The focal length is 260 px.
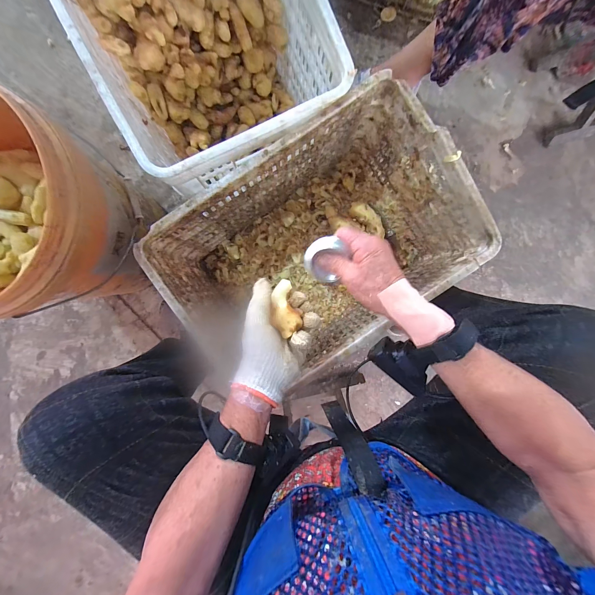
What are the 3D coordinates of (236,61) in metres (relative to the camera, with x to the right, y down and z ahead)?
(-0.132, -0.512, 0.565)

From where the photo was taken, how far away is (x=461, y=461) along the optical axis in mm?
323

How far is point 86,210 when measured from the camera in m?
0.369

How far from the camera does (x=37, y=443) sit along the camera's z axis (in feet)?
0.761

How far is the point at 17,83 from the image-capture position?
69.1 cm

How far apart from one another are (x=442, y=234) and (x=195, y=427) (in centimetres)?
56.2

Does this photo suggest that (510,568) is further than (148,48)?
No

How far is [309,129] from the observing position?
41.5 centimetres

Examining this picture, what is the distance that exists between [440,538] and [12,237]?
722 mm

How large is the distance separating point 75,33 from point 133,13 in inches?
4.97

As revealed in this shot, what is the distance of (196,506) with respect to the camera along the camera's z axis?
0.833 ft

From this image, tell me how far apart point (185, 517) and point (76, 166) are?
0.453 m

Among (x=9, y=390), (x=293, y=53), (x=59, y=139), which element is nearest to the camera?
(x=59, y=139)

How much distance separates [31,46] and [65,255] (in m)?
0.713

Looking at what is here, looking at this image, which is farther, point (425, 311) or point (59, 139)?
point (59, 139)

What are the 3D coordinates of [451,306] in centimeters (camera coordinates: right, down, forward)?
(27.0, 1.6, 45.9)

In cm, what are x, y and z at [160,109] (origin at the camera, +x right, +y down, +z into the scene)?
(-29.7, -40.8, 56.7)

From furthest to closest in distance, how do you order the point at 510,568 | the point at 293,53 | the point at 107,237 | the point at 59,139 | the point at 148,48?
the point at 293,53, the point at 148,48, the point at 107,237, the point at 59,139, the point at 510,568

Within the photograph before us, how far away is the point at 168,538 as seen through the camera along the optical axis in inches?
9.45

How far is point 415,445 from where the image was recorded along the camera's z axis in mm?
354

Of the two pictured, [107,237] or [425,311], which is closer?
[425,311]

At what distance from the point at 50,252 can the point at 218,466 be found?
1.101 feet

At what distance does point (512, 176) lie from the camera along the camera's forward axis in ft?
2.365
